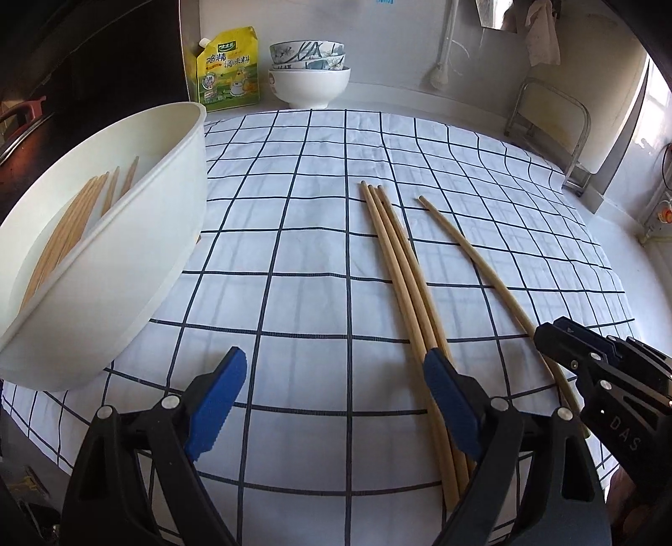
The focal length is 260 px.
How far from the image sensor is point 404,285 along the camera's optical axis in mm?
148

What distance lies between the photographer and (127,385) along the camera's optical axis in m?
0.101

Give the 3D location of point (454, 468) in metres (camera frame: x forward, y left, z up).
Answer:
(0.089, -0.057, -0.089)

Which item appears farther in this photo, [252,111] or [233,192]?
[252,111]

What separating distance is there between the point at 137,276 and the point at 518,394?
21.4 cm

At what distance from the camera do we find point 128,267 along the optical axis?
0.087 meters

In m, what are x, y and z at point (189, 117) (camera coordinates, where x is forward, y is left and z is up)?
(0.161, 0.126, 0.141)

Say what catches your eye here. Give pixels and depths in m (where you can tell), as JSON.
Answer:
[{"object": "white tub", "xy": [126, 261], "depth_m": 0.085}, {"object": "yellow seasoning pouch", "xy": [227, 67]}]

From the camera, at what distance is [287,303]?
14.1cm

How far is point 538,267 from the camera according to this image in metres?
0.175

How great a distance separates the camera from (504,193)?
0.241m

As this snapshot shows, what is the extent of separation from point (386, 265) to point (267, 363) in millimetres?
94

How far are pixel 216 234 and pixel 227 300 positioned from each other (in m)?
0.061

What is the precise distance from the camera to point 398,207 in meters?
0.202

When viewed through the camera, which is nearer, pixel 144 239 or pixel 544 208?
pixel 144 239

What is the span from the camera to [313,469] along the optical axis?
0.298 feet

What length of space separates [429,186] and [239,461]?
0.851 ft

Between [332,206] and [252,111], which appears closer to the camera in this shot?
[332,206]
